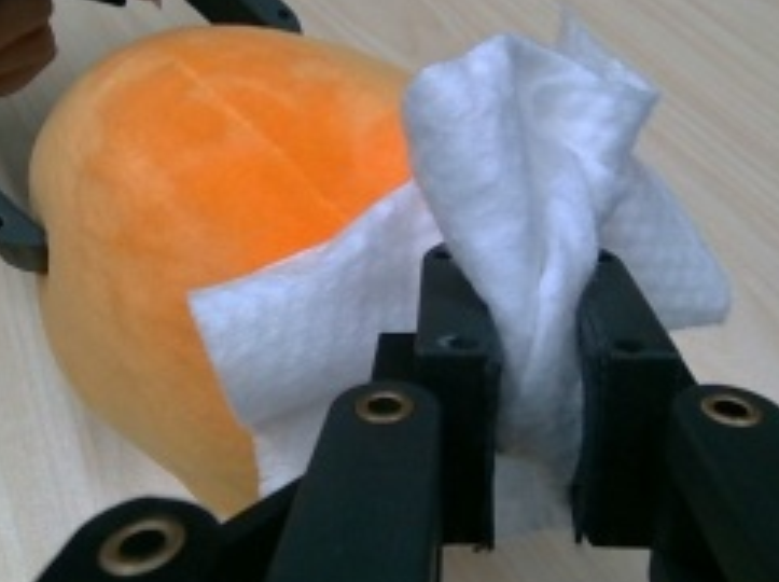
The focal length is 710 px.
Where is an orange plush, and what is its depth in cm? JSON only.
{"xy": [221, 147], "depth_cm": 12.1}
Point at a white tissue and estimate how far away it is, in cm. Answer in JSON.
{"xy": [534, 192], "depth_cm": 9.2}
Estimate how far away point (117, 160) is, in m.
0.14
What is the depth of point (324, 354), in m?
0.10
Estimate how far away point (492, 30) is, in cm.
32.6
